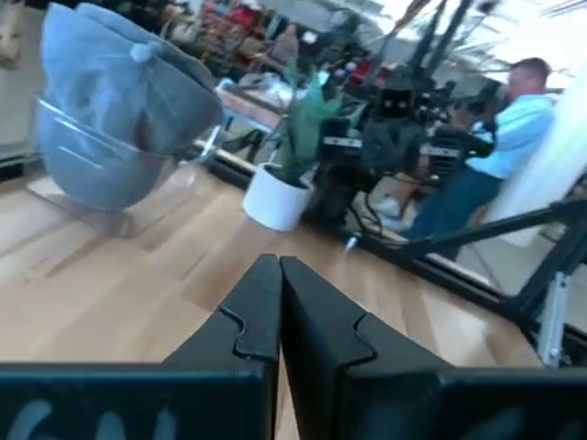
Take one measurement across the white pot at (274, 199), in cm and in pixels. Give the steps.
Real size ~ 9.8 cm
Edge pixels: (247, 187), (301, 213)
Apparent size = sqrt((301 - 247)**2 + (213 - 187)**2) = 60 px
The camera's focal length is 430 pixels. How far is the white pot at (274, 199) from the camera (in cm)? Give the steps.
Distance = focal length * real size / apparent size = 430 * 9.8 / 60 = 70.2 cm
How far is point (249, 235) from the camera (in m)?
0.64
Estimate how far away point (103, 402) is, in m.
0.03
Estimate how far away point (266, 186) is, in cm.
68.6
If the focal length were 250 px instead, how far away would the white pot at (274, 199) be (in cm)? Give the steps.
Distance = focal length * real size / apparent size = 250 * 9.8 / 60 = 40.8 cm
